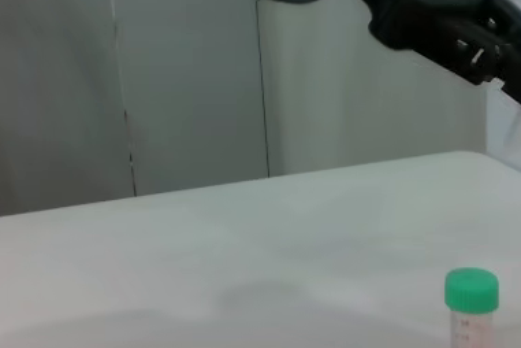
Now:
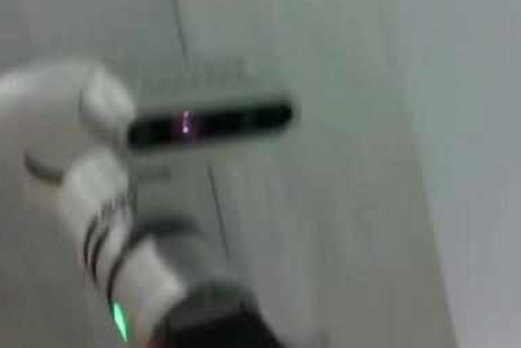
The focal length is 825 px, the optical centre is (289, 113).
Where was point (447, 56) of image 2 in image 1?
out of view
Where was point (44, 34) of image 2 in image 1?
out of view
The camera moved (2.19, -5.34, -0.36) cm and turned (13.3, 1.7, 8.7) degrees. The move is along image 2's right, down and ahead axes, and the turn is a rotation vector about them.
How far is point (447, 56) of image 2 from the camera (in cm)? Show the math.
In image 1: out of view, so can't triangulate
Estimated depth ≈ 83.3 cm
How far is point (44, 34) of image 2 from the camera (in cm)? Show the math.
In image 1: out of view, so can't triangulate
Estimated depth ≈ 189.1 cm
